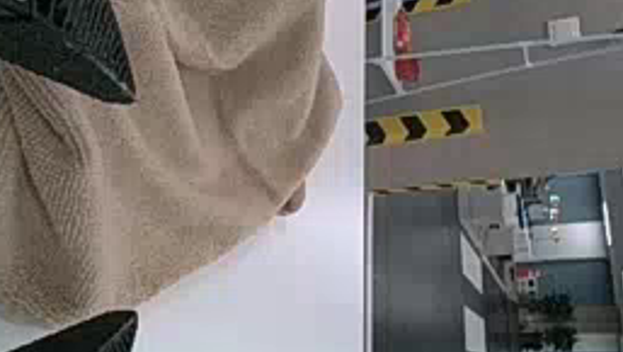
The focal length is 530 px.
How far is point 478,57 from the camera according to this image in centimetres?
235.4

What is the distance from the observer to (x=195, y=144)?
0.318 m

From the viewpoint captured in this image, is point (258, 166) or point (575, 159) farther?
point (575, 159)

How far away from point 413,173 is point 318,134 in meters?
2.488

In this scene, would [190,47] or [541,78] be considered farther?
[541,78]

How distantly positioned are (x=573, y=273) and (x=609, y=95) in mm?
13138

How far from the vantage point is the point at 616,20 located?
7.028 feet

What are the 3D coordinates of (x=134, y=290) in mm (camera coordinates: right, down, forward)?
(-94, 61, 280)

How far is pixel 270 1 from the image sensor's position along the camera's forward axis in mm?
355

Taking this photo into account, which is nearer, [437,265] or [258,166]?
[258,166]

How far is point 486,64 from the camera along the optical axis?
2326 mm

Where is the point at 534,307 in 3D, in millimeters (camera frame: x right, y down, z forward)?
(6033, 3542, 13804)

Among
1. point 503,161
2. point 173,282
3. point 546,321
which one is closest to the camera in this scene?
point 173,282

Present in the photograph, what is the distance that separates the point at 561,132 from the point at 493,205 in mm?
4925

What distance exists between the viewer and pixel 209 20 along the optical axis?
0.348 metres

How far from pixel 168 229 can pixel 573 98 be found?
85.21 inches

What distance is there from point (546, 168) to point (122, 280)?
2.783 meters

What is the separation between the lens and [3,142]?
22.3 centimetres

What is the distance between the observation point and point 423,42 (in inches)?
98.33

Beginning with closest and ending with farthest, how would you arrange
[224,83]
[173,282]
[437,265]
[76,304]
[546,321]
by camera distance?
[76,304] < [173,282] < [224,83] < [437,265] < [546,321]

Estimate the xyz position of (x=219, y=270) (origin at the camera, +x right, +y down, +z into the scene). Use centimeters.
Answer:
(-6.6, 6.8, 37.7)

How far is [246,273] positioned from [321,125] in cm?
13.1

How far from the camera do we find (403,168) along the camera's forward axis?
280.9cm
